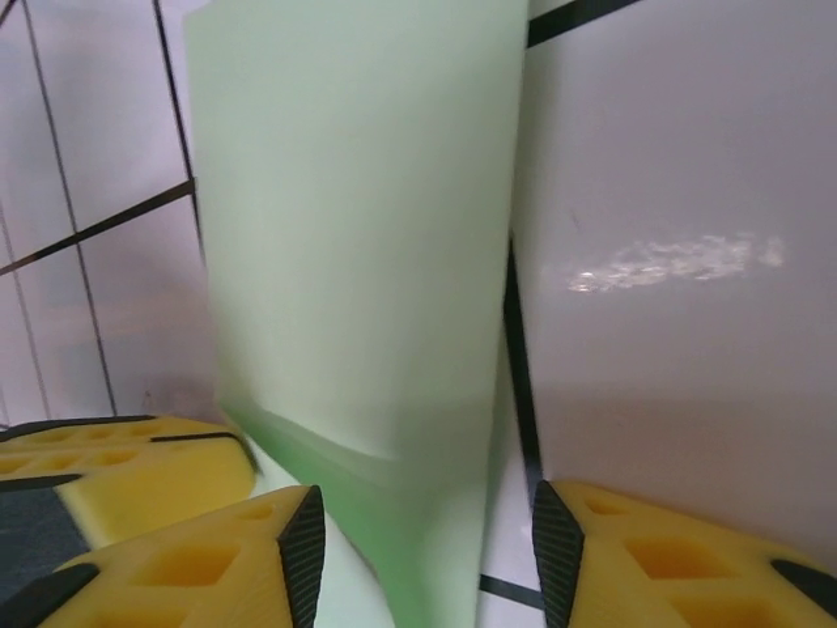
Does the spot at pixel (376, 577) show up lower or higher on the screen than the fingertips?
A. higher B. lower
B. lower
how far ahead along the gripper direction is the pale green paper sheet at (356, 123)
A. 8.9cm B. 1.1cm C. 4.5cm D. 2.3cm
C. 4.5cm
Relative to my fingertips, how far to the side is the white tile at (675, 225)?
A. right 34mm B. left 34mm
A. right 34mm
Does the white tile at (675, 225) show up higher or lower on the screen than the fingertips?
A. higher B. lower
A. higher
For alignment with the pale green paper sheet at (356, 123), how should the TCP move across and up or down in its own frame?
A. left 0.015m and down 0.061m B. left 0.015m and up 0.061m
B. left 0.015m and up 0.061m
